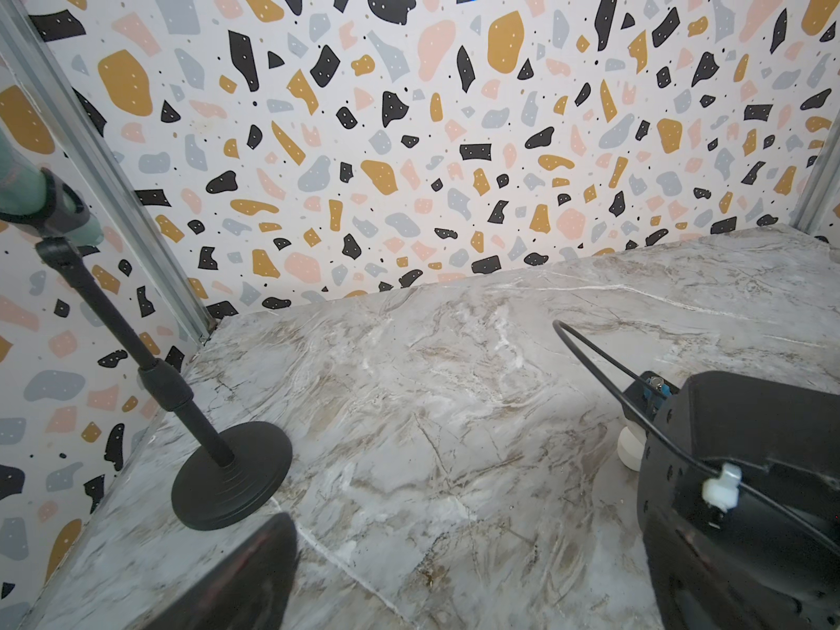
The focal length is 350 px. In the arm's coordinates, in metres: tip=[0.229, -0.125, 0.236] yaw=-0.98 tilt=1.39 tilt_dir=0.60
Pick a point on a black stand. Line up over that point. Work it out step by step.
Black stand: at (235, 469)
Where the gripper would land: below the picture
Gap right in the picture ~ -0.255 m
Gap up in the picture ~ 0.173 m
Picture right, in the arm's axes = (cos(yaw), sin(yaw)) = (cos(-0.98), sin(-0.98)) = (0.557, -0.830)
Picture up, in the arm's axes = (-sin(yaw), cos(yaw)) = (0.830, 0.557)
Move = gap right * picture right + gap up * picture up = -0.255 * (0.557, -0.830) + 0.173 * (0.830, 0.557) = (0.002, 0.308) m
New position = tip + move = (0.229, -0.125) + (0.002, 0.308) = (0.231, 0.183) m
Length of the move = sqrt(0.002**2 + 0.308**2) = 0.308 m
Lined up before the move (within 0.02 m)? 0.308 >= 0.02, so no
